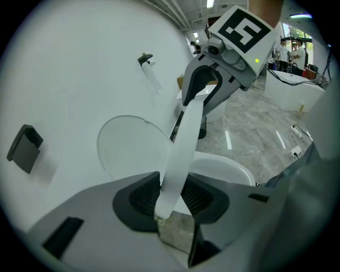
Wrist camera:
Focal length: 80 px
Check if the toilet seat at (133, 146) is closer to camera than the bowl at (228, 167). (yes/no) yes
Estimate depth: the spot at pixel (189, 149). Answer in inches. ~3.3 inches
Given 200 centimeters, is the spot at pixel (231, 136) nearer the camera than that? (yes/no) yes
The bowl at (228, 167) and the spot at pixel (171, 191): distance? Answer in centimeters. ~46.6 centimeters
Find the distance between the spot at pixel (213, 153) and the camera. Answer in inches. ~32.4 inches
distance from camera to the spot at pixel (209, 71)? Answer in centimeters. ~11.6 centimeters
